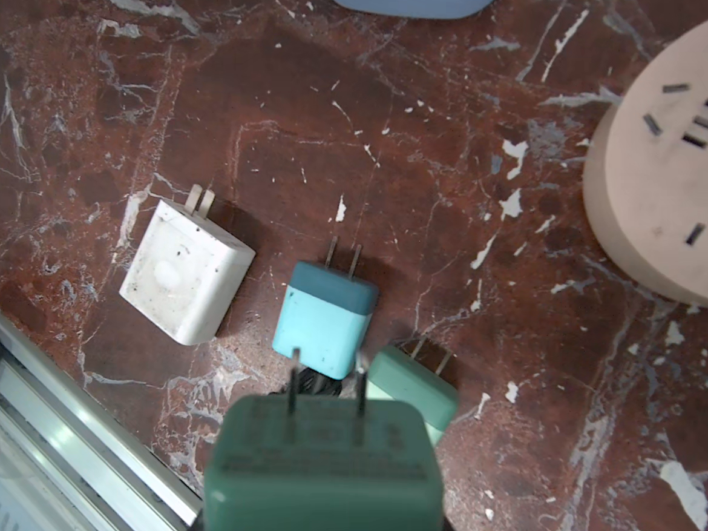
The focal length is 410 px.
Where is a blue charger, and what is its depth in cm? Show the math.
Position in the image: (324, 319)
Edge pixels: (286, 290), (369, 320)
Apparent span = sqrt((369 - 286)^2 + (320 - 290)^2) = 88 px
Real span: about 4.2 cm
Distance = focal length * real span / apparent span = 410 * 4.2 / 88 = 19.6 cm
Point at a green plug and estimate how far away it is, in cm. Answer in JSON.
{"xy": [322, 501], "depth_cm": 6.5}
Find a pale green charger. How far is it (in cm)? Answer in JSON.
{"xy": [415, 387], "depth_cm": 18.0}
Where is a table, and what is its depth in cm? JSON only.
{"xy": [566, 419], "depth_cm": 18.5}
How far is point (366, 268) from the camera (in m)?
0.216
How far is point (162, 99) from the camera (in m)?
0.259
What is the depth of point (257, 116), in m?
0.237
